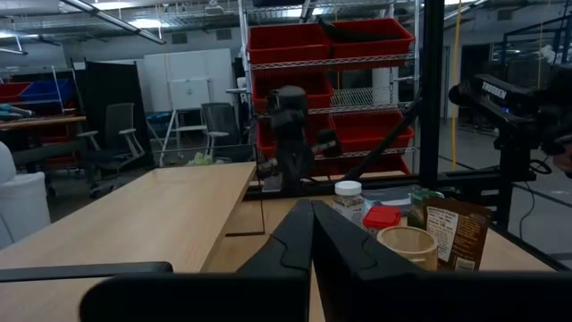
forward distance from the gripper tips along the approach axis to the jar at (349, 200): 0.339 m
left or right from the gripper to the jar at (349, 200): right
